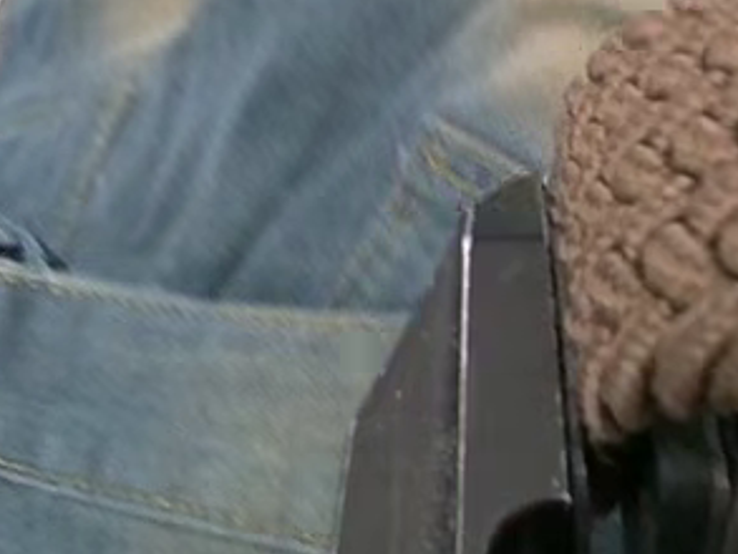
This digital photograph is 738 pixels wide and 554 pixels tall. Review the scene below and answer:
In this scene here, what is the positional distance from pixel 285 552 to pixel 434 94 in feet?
0.270

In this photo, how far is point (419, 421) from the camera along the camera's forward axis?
0.066 meters

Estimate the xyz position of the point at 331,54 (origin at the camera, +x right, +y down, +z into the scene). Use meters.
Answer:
(-0.008, -0.046, 0.202)

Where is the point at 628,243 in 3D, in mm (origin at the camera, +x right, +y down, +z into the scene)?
(17, -2, 63)

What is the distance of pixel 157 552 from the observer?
0.163 m

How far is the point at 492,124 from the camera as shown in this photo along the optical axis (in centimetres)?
16.0

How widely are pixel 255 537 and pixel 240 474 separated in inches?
0.44

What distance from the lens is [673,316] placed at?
0.193ft

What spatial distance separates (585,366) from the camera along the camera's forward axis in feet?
0.210

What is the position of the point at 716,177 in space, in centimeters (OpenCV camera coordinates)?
(2.2, -0.6, 5.9)

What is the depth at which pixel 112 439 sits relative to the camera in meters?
0.184

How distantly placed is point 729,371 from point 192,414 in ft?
0.415

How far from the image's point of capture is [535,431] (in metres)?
0.062

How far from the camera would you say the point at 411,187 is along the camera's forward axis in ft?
0.556

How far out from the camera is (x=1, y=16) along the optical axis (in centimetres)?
42.3

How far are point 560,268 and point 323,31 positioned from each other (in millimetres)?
147

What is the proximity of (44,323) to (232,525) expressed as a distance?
0.078 m

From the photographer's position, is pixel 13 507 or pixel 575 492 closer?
pixel 575 492
